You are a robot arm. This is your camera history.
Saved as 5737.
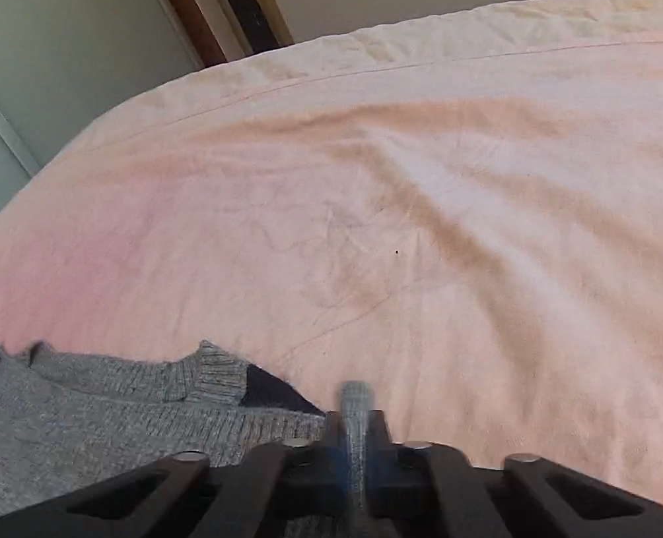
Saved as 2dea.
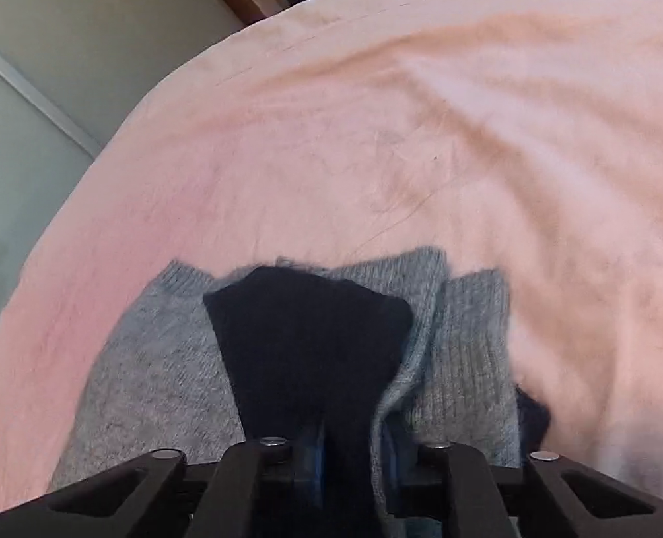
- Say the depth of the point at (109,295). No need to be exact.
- around 0.41m
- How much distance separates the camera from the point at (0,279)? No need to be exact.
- around 0.86m
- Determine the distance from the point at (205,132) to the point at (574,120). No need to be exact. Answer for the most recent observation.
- around 0.39m
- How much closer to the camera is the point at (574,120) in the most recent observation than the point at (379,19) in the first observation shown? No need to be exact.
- 1.01m
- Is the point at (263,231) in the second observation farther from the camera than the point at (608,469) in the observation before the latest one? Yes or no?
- yes
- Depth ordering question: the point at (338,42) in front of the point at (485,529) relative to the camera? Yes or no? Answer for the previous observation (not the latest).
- no
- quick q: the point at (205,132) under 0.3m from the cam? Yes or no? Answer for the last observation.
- no
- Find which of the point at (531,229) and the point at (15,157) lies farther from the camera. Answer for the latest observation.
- the point at (15,157)
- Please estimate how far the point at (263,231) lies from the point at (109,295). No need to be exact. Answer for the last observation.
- around 0.18m
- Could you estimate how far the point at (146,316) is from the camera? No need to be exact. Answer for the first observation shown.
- around 0.24m
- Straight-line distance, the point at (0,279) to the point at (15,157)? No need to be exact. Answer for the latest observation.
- around 0.27m
